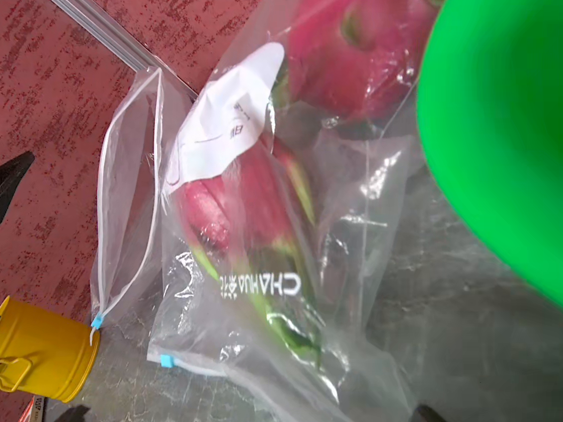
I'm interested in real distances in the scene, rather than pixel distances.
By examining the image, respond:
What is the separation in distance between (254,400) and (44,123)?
576 millimetres

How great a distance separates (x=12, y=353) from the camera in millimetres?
337

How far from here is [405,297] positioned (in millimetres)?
170

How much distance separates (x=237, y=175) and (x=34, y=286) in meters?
0.542

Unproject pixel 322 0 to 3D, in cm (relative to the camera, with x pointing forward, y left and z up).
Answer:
(19.1, -2.1, 10.3)

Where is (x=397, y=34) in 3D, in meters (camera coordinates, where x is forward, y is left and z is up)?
(0.182, -0.056, 0.081)

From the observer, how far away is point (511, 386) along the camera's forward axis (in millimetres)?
127

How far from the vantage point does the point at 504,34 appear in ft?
0.292

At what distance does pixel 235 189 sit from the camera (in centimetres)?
17.5

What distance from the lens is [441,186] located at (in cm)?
7.5

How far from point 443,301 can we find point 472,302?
0.012m

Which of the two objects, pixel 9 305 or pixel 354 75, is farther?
pixel 9 305

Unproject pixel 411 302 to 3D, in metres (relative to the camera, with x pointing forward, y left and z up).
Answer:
(0.167, -0.061, -0.041)

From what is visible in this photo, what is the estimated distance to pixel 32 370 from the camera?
350 mm

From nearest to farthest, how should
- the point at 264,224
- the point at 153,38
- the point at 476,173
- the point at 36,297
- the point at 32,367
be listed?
the point at 476,173, the point at 264,224, the point at 32,367, the point at 36,297, the point at 153,38

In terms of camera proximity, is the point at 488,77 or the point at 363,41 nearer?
the point at 488,77

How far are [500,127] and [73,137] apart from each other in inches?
25.95

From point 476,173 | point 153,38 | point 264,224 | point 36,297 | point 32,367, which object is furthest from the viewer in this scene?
point 153,38

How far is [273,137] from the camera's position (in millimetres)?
174

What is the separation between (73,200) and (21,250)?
0.112m

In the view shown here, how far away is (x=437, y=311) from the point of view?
0.515 ft

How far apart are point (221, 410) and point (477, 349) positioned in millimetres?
155
